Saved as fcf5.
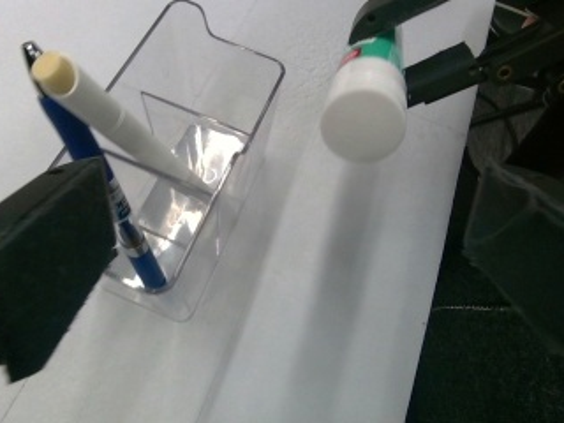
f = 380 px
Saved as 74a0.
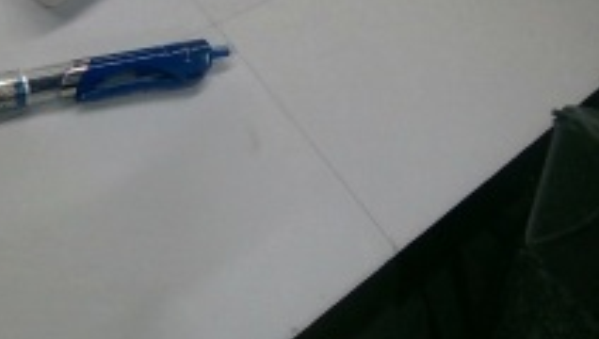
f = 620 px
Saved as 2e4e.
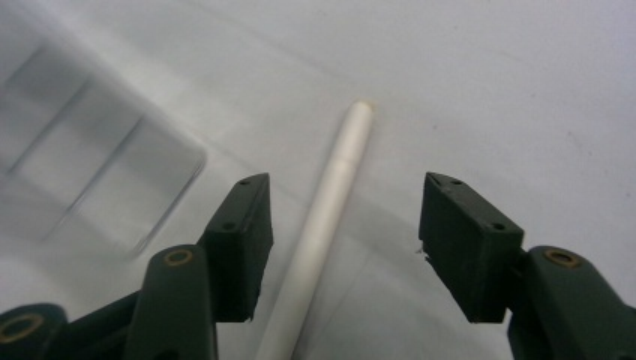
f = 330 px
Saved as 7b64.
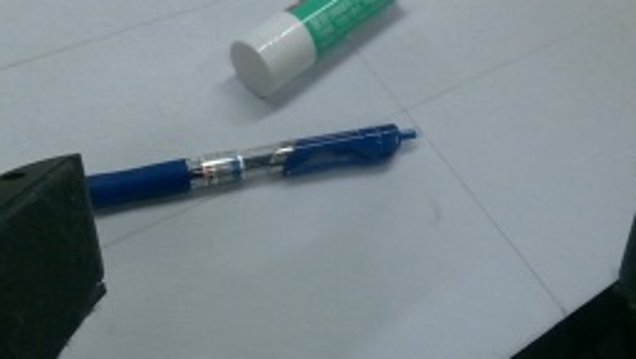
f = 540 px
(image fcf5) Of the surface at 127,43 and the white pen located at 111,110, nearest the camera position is the white pen located at 111,110.
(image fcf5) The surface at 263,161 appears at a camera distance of 268 mm.
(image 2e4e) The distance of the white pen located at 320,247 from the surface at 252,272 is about 62 mm.
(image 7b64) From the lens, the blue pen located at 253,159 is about 209 mm away.
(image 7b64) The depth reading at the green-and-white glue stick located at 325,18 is 231 mm.
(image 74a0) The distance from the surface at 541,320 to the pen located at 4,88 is 223 mm.
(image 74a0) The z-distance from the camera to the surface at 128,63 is 201 mm.
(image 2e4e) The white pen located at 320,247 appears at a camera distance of 137 mm.
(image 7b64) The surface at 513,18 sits 283 mm from the camera.
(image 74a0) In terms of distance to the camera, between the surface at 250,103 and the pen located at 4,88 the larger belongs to the surface at 250,103.
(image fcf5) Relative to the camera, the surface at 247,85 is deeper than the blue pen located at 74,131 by 73 mm.
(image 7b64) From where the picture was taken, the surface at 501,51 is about 269 mm away.
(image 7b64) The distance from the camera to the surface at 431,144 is 232 mm.
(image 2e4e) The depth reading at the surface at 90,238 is 148 mm.
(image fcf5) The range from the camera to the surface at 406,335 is 237 mm.
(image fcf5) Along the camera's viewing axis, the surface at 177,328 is 219 mm out.
